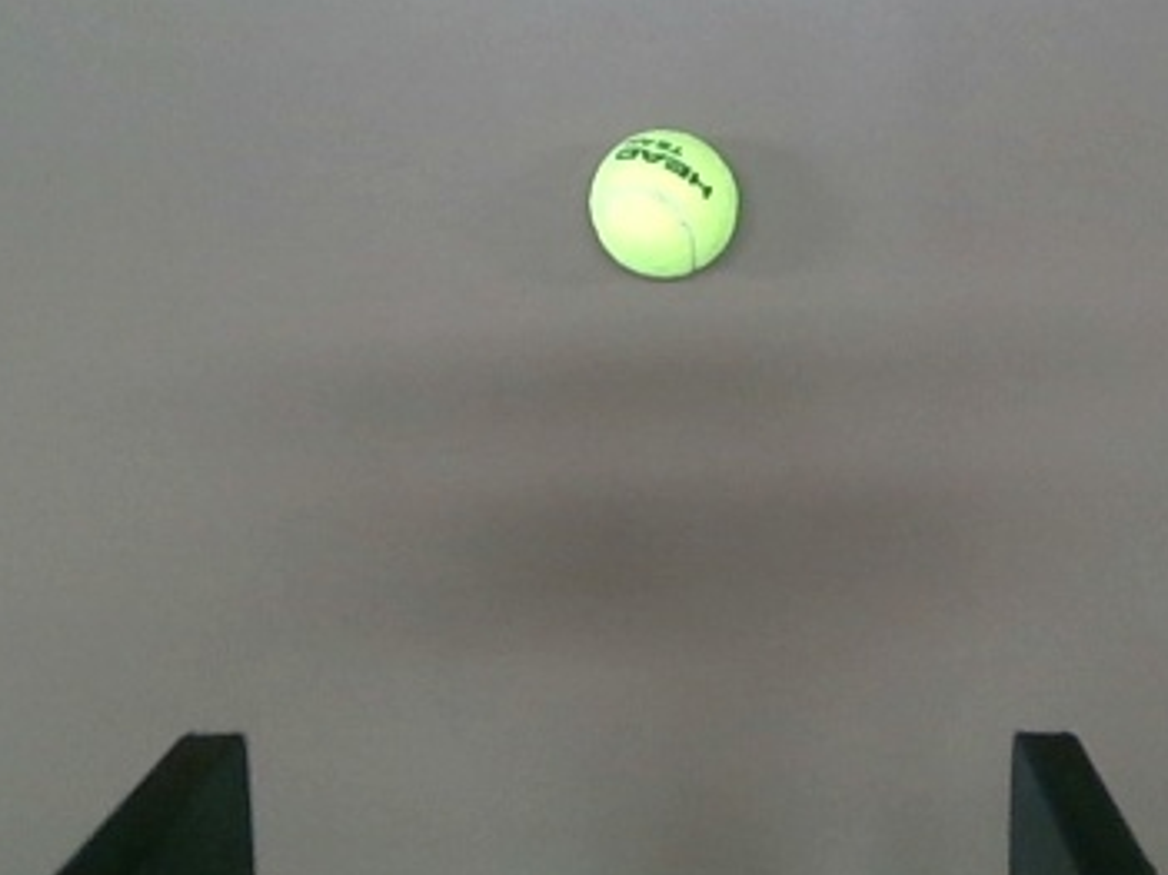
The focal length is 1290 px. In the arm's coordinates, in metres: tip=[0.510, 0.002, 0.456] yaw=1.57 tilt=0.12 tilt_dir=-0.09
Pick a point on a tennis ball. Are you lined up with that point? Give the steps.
Tennis ball: pixel (663, 201)
Spot straight below the gripper: (701, 219)
Error right in the image ~ -0.016 m
Error up in the image ~ 0.008 m
Image right, in the arm's axes = (cos(yaw), sin(yaw)) = (cos(1.57), sin(1.57)) = (0.001, 1.000)
Image up, in the arm's axes = (-sin(yaw), cos(yaw)) = (-1.000, 0.001)
Move = error right * image right + error up * image up = -0.016 * (0.001, 1.000) + 0.008 * (-1.000, 0.001) = (-0.008, -0.016) m
Target = tip + move = (0.510, 0.002) + (-0.008, -0.016) = (0.502, -0.014) m
Distance to move = sqrt((-0.008)**2 + (-0.016)**2) = 0.018 m
Lined up (within 0.02 m)? 0.018 < 0.02, so yes
